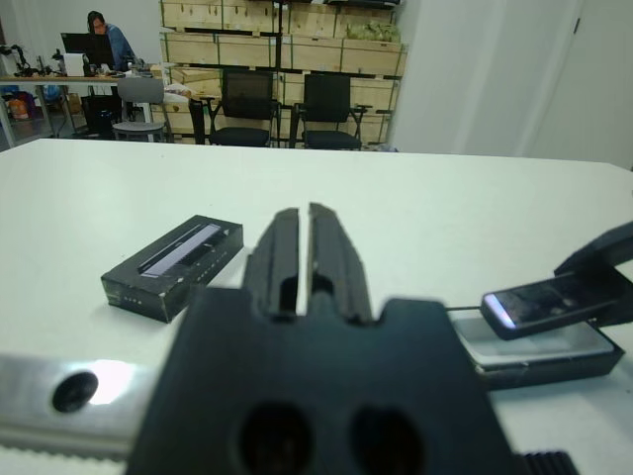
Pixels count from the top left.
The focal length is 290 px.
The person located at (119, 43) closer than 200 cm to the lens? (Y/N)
N
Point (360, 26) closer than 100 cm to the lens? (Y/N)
N
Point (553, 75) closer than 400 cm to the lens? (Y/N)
Y
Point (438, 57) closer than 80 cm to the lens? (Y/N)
N
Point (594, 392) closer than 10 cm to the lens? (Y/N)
N
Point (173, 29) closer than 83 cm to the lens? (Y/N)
N
